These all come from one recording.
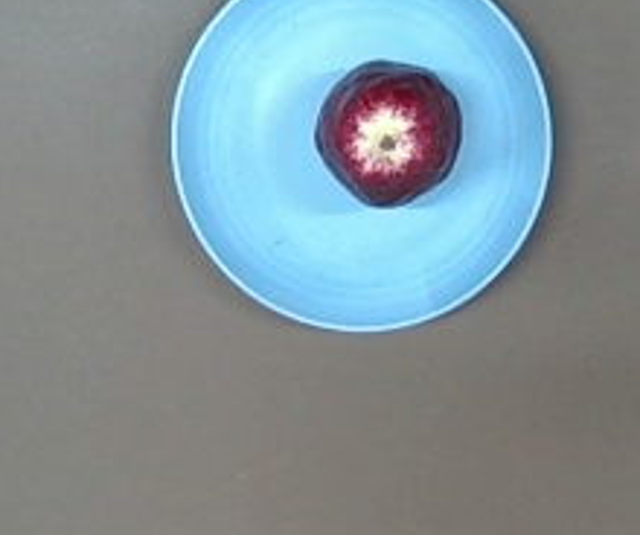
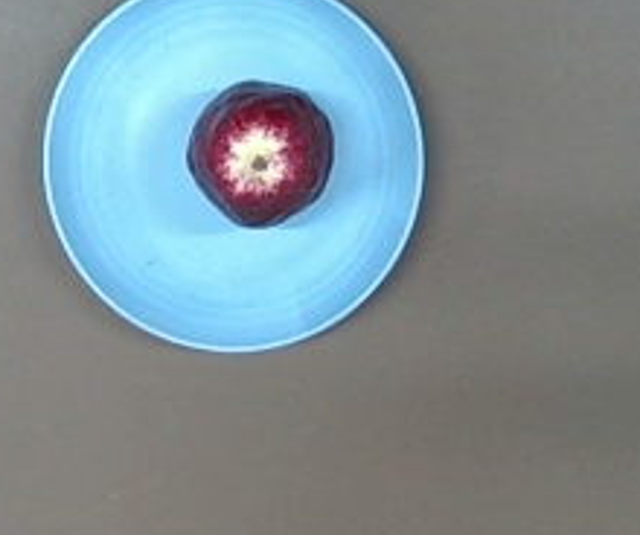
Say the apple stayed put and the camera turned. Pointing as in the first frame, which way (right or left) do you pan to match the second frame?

right

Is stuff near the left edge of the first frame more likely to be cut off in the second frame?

yes

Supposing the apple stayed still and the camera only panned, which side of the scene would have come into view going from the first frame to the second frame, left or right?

right

